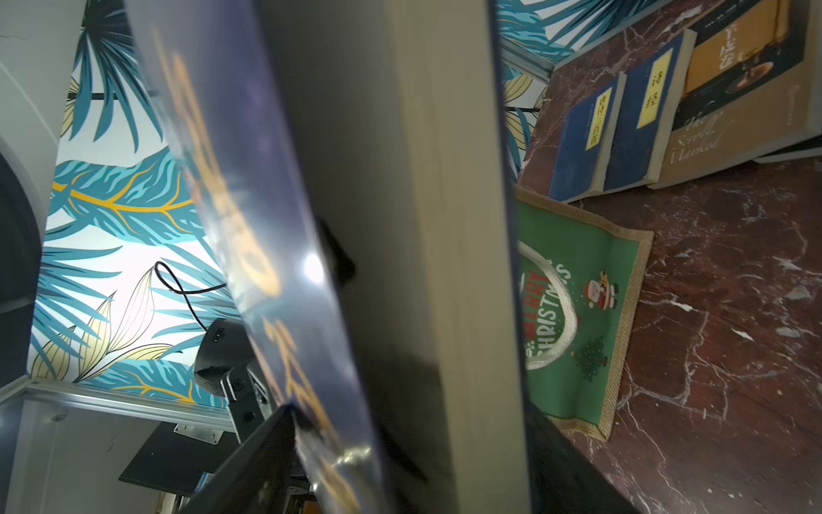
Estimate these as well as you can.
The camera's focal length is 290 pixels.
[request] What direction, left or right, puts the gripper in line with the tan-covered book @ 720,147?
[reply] right
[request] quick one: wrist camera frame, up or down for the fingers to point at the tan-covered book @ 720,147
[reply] up
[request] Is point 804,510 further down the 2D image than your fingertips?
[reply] Yes
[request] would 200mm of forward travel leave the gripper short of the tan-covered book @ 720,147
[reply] Yes
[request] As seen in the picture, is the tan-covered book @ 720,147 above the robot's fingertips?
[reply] Yes
